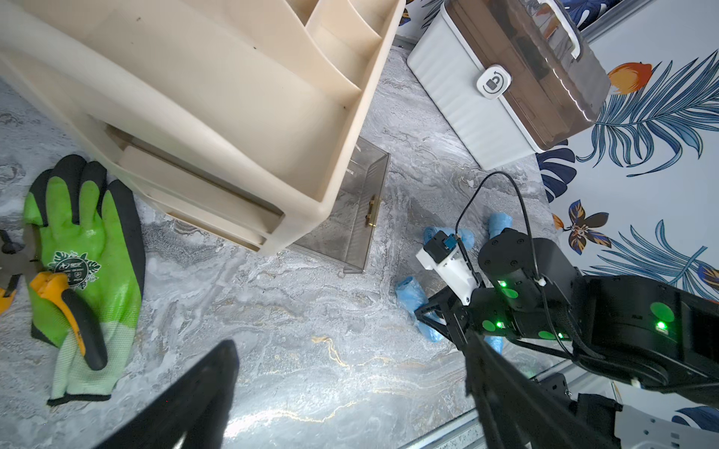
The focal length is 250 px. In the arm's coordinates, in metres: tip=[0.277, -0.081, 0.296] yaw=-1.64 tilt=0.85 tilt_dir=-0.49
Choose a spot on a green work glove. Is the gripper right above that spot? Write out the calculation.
Green work glove: at (81, 249)
Spot straight below the gripper: (265, 309)
Error right in the image ≈ -0.197 m
Error up in the image ≈ 0.064 m
Image right, in the arm's axes = (cos(yaw), sin(yaw)) = (cos(-1.64), sin(-1.64)) = (-0.069, -0.998)
Image up, in the arm's axes = (-sin(yaw), cos(yaw)) = (0.998, -0.069)
Move = error right × image right + error up × image up = -0.197 × (-0.069, -0.998) + 0.064 × (0.998, -0.069) = (0.077, 0.192) m
Target = tip + move = (0.277, -0.081) + (0.077, 0.192) = (0.354, 0.111) m
Distance to move = √(0.077² + 0.192²) = 0.207 m
Lined up (within 0.02 m)? 0.207 ≥ 0.02, so no
